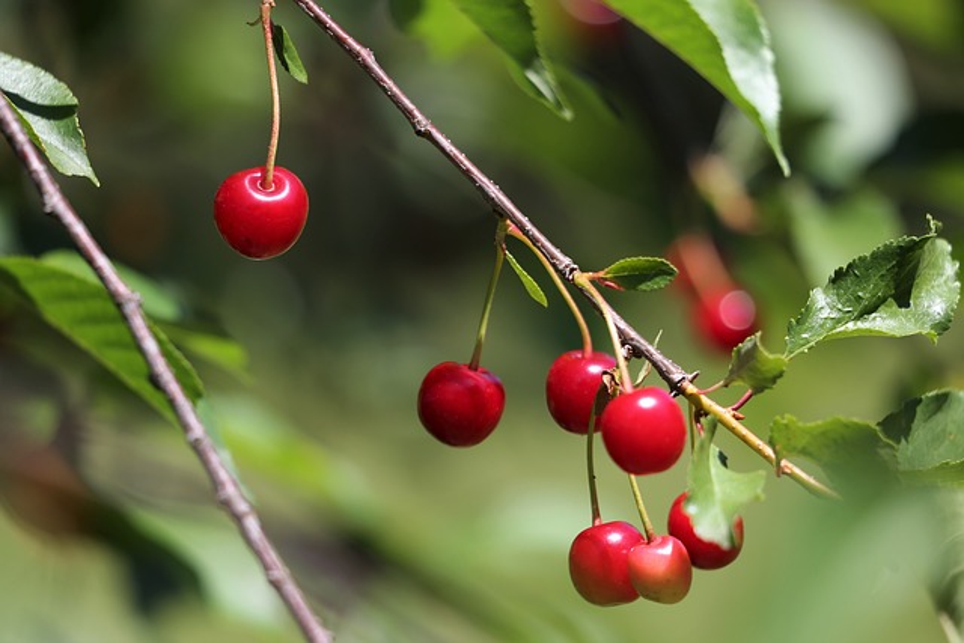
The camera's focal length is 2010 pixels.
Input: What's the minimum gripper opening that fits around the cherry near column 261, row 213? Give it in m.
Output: 0.018
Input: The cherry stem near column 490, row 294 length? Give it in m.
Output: 0.029
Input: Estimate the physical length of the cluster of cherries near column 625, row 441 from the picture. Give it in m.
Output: 0.064
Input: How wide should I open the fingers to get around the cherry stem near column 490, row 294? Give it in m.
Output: 0.002
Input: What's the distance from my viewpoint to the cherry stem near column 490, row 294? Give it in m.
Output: 0.390
